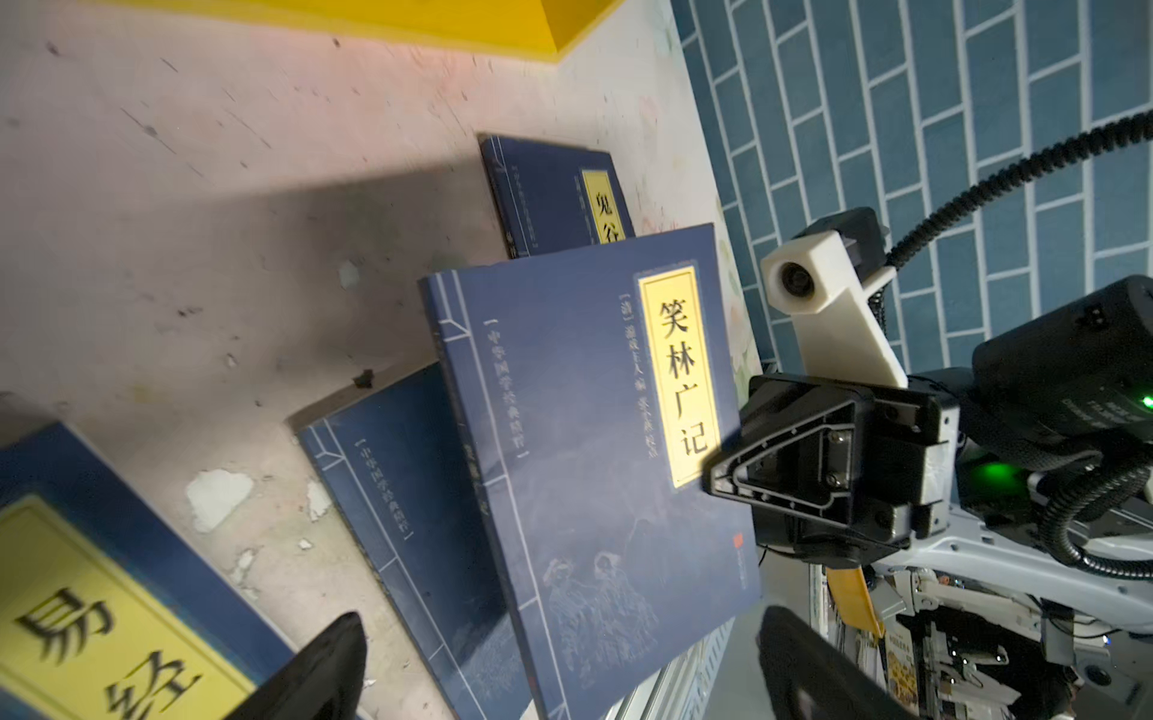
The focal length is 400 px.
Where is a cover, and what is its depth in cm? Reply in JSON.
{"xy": [582, 343], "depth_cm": 16.1}
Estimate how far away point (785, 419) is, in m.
0.196
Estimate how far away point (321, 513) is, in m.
0.167
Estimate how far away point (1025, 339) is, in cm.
20.5
